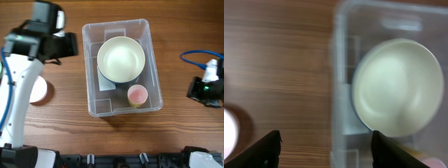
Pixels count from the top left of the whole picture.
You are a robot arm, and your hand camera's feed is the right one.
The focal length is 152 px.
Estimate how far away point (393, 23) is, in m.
0.29
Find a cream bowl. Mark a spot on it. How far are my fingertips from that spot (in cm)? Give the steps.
Where the fingertips would meet: at (325, 138), depth ≈ 9.5 cm
Cream bowl: at (397, 87), depth ≈ 35.7 cm
Ahead = object depth - fingertip depth = 35.7 - 9.5 = 26.2 cm
Right of the fingertips ≈ 16.8 cm
Down from the fingertips ≈ -2.6 cm
Distance = sqrt(ahead^2 + right^2 + down^2) = sqrt(26.2^2 + 16.8^2 + (-2.6)^2) = 31.2 cm
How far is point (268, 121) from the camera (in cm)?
33.5
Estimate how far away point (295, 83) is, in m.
0.35
